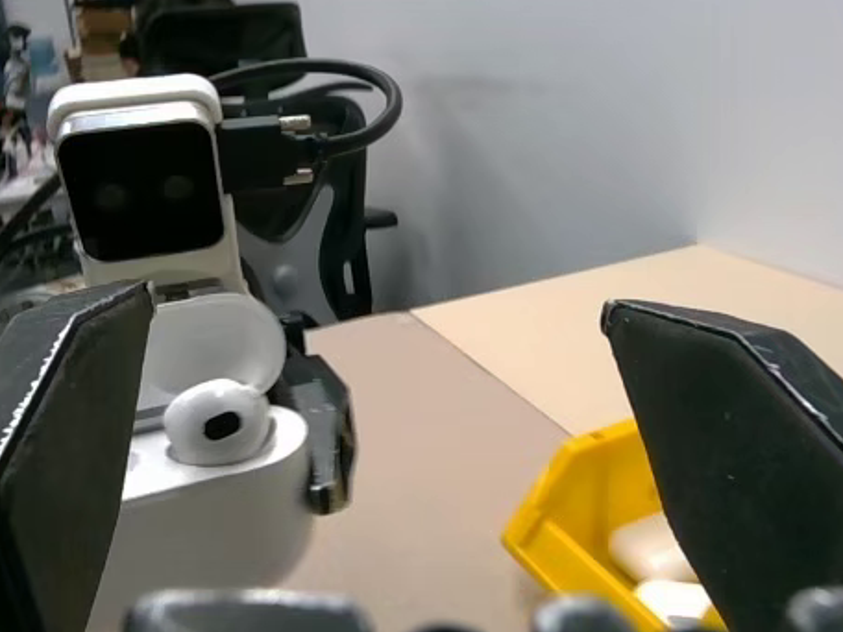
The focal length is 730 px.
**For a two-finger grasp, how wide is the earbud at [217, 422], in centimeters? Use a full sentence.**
The width of the earbud at [217, 422] is 2.5 cm.

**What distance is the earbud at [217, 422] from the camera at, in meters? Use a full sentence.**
The earbud at [217, 422] sits 0.176 m from the camera.

